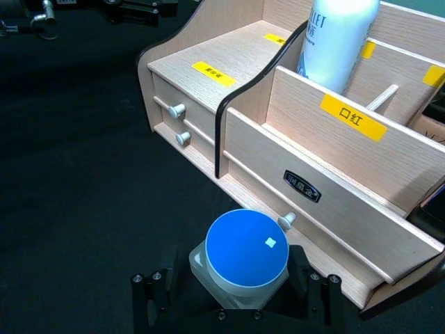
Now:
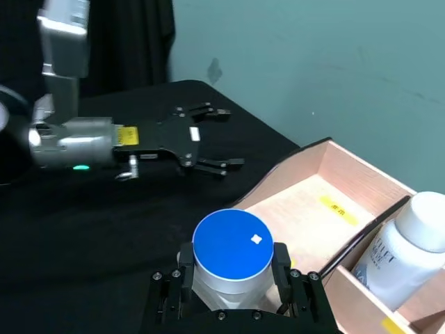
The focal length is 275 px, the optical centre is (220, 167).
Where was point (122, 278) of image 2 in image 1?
[69, 146]
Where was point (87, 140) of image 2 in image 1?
out of view
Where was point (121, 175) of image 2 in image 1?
[36, 18]
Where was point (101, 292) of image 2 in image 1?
[48, 160]
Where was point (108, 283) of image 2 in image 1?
[54, 152]
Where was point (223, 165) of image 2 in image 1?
[154, 4]
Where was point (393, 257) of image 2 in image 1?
[323, 18]
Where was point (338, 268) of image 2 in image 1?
[278, 67]
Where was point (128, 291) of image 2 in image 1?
[77, 156]
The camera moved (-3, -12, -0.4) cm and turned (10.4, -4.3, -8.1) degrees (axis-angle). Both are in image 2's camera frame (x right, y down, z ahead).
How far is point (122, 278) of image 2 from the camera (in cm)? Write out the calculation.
In image 1: (69, 146)
Lens distortion: small
Without the rotation = (69, 146) rotated by (-10.4, 4.3, 8.1) degrees = (96, 177)
Disparity in y = 177 − 278 = -101 px
Pixels from centre = 177 − 167 = 10 px
Depth = (focal length × move down − pixels from centre × move ahead) / disparity = (275 × (-12) − 10 × (-0.4)) / (-101) = (-3300 − (-4)) / (-101) = -3296 / (-101) = 32.6 cm
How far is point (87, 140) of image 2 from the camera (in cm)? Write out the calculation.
In image 1: out of view, so can't triangulate
Estimated depth ≈ 28.1 cm
